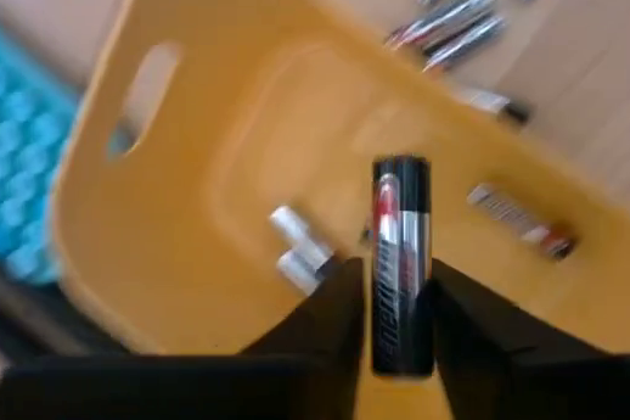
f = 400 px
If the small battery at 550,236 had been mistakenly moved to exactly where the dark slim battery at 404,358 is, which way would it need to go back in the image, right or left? Right
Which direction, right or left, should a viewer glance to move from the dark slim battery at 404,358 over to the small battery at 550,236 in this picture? Right
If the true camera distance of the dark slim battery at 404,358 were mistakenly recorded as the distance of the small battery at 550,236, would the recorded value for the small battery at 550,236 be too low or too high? Too low
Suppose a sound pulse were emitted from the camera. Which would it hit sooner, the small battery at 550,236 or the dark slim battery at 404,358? The dark slim battery
